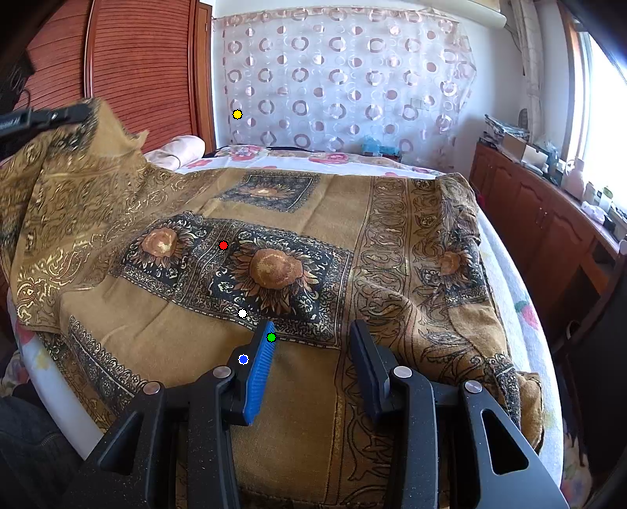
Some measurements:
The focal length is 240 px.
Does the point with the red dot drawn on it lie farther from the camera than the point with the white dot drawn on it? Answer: yes
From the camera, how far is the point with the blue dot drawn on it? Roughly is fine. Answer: 0.08m
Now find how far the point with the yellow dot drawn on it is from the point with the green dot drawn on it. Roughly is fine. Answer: 2.37m
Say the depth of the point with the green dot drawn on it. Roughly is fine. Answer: 0.11m
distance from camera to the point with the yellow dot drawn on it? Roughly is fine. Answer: 1.86m
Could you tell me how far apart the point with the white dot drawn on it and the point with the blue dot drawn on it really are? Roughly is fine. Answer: 0.05m
